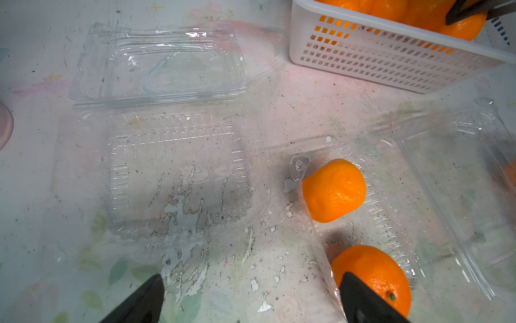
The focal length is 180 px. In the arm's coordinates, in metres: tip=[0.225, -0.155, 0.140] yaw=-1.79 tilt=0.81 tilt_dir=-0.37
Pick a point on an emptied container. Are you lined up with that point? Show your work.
Emptied container: at (178, 168)
Spot straight below the gripper: (235, 254)
Error right in the picture ≈ -0.078 m
Error up in the picture ≈ 0.101 m
Picture right, in the arm's axes = (cos(yaw), sin(yaw)) = (cos(-1.79), sin(-1.79)) = (-0.217, -0.976)
Picture up, in the arm's axes = (-sin(yaw), cos(yaw)) = (0.976, -0.217)
Move = error right × picture right + error up × picture up = -0.078 × (-0.217, -0.976) + 0.101 × (0.976, -0.217) = (0.116, 0.054) m
New position = tip + move = (0.225, -0.155) + (0.116, 0.054) = (0.341, -0.101) m
Distance to move = √(0.116² + 0.054²) = 0.128 m
Lined up (within 0.02 m)? 0.128 ≥ 0.02, so no
